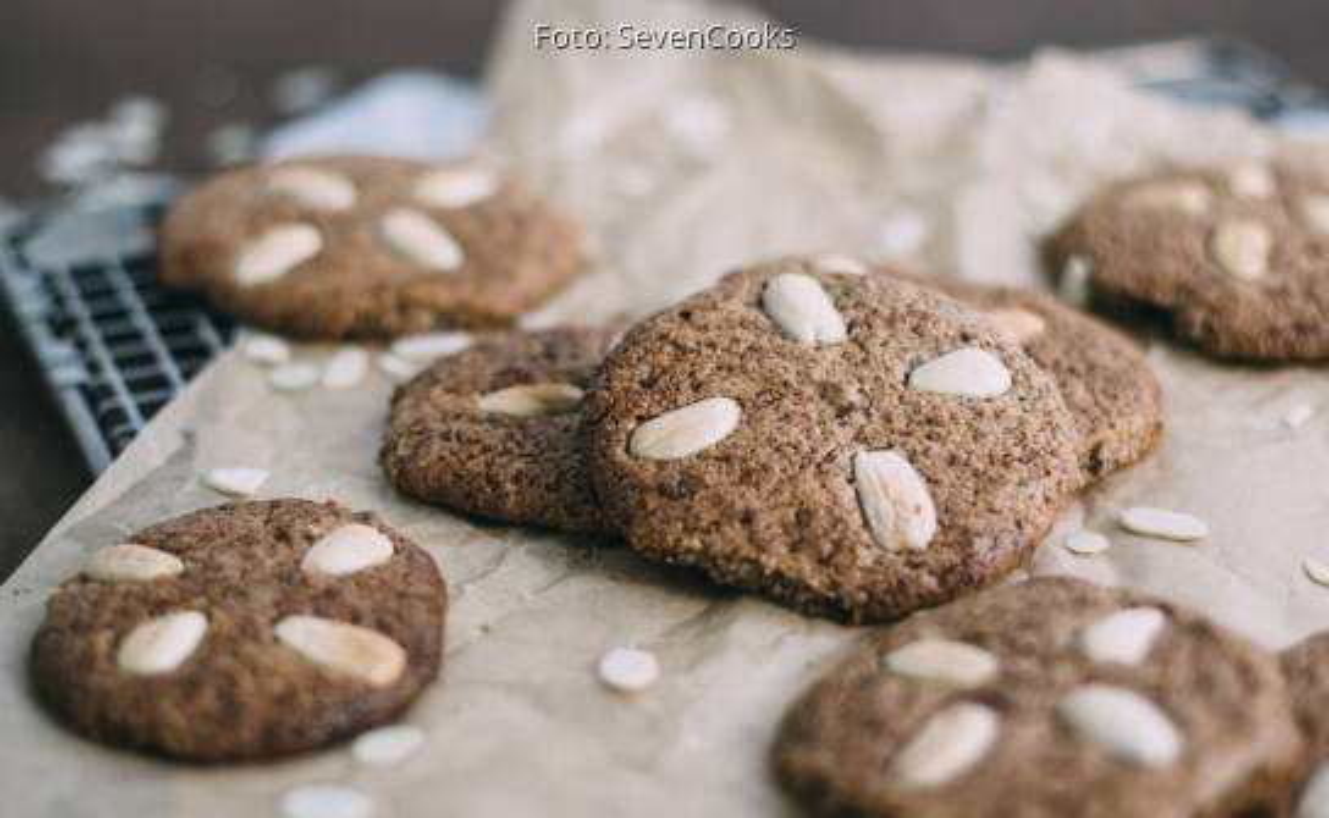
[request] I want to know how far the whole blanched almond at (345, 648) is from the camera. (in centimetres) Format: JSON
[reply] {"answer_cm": 31.1}
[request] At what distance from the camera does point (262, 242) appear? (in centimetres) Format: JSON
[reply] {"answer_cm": 43.5}
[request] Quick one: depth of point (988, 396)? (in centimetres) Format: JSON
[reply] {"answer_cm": 34.7}
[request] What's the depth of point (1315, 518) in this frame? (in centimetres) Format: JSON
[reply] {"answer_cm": 35.9}
